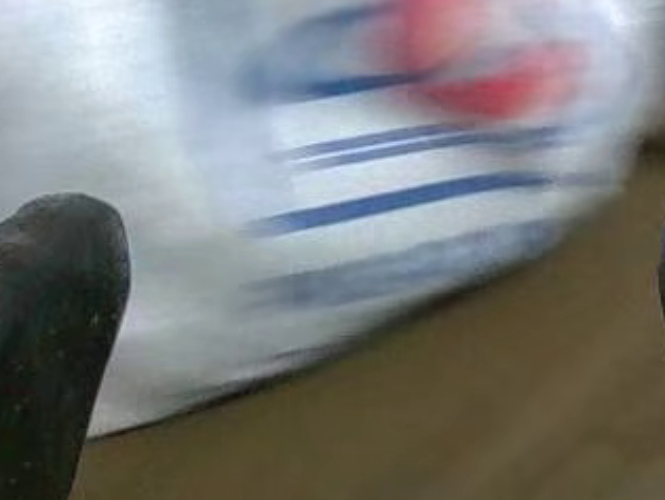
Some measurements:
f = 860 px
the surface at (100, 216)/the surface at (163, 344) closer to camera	the surface at (100, 216)
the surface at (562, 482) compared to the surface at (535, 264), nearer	the surface at (562, 482)
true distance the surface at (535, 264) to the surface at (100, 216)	24 centimeters
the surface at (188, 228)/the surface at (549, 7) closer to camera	the surface at (188, 228)
